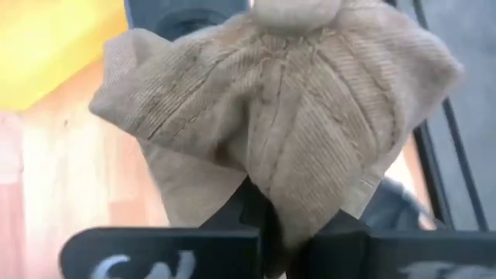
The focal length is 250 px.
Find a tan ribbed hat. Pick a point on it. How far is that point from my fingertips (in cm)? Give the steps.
Where the fingertips would meet: at (271, 182), depth ≈ 10.9 cm
Tan ribbed hat: at (287, 101), depth ≈ 7.6 cm
Ahead = object depth - fingertip depth = 7.6 - 10.9 = -3.3 cm
Right of the fingertips ≈ 0.1 cm
Down from the fingertips ≈ -3.0 cm
Total distance = √(ahead² + right² + down²) = √((-3.3)² + 0.1² + (-3.0)²) = 4.5 cm
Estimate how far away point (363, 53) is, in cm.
7.3
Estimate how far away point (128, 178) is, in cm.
34.4
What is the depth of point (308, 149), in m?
0.073
